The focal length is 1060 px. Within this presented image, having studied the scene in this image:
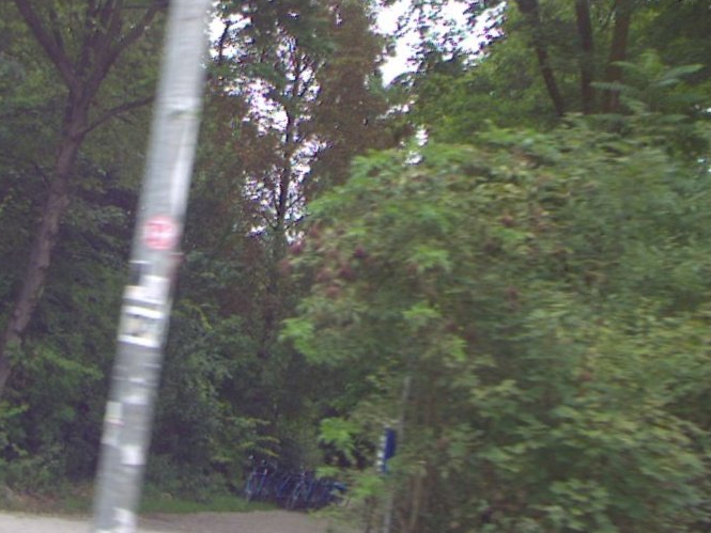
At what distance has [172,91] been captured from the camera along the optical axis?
2.97 meters

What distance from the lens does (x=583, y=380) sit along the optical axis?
8547 mm

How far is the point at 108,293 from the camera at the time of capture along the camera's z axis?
19.3m

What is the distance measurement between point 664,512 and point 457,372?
6.07 feet

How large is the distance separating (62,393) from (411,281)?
31.2ft

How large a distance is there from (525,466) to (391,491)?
1250 mm

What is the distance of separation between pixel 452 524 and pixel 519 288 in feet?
6.75

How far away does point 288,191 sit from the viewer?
34.7m

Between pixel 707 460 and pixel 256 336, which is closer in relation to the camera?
pixel 707 460

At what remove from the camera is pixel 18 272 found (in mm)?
18805

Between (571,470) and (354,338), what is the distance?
1.95 metres

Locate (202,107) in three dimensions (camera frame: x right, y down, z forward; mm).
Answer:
(-431, -431, 3012)

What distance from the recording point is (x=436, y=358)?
29.6 ft

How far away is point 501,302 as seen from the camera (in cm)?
867

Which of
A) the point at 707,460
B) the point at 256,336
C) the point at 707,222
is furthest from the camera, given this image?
the point at 256,336

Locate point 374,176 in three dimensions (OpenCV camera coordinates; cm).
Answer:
(12, -71, 927)

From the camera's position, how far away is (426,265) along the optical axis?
8.38m

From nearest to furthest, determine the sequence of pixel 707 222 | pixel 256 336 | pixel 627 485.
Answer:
pixel 627 485
pixel 707 222
pixel 256 336

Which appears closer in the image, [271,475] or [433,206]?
[433,206]

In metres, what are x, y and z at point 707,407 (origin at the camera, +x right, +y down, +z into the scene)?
(2.79, 1.15, 9.53)

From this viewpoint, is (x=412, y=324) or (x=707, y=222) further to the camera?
(x=707, y=222)

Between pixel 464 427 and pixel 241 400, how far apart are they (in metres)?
19.3

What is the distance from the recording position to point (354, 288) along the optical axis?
909 centimetres
